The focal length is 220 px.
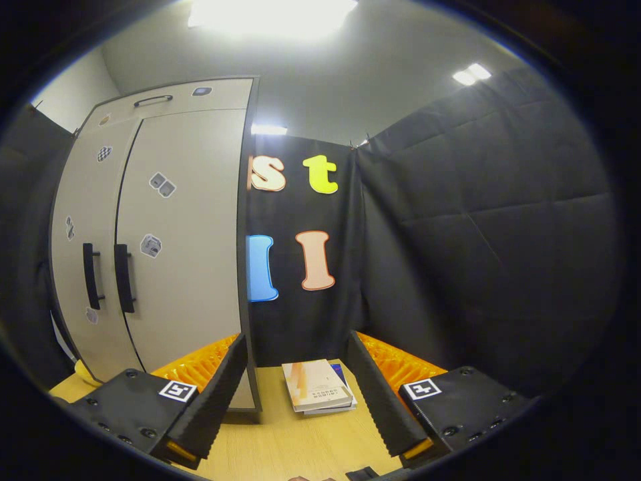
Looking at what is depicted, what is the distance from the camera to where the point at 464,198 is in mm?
609

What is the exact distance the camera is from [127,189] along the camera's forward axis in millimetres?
265

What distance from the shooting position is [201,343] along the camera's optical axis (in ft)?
1.044

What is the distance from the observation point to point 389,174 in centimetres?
98.9

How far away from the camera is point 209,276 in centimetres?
33.5

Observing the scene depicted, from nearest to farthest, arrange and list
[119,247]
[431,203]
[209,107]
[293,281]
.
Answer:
[119,247] → [209,107] → [431,203] → [293,281]

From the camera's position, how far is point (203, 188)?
0.331m

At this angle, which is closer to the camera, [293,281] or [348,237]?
[293,281]

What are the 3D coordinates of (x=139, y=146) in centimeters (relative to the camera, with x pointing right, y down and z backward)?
(-34.9, -21.9, -26.7)

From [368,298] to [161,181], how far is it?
1.002 metres

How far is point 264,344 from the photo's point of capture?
0.831 metres

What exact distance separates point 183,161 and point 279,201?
688mm

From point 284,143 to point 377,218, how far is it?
706 millimetres

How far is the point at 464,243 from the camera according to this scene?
608 millimetres

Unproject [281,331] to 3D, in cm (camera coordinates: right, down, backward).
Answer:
(-16.9, 47.1, -87.8)

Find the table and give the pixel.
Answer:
(295, 435)

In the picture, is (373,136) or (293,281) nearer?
(293,281)

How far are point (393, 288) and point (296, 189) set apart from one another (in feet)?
2.363

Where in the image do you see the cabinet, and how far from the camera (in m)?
[168,234], 0.305 m
